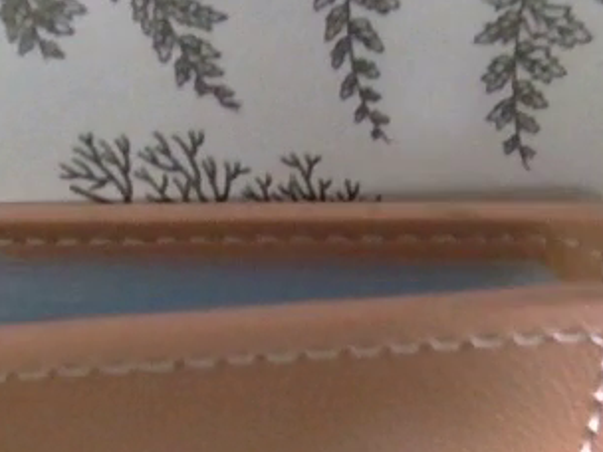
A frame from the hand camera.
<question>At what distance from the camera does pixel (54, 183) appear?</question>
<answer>It's 2.8 in away.</answer>
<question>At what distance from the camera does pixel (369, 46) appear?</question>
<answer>It's 2.5 in away.</answer>
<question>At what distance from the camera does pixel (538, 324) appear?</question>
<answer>It's 2.2 in away.</answer>
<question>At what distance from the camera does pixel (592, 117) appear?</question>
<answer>It's 2.6 in away.</answer>
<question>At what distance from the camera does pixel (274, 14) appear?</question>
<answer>It's 2.5 in away.</answer>
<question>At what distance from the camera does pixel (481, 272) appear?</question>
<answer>It's 2.7 in away.</answer>
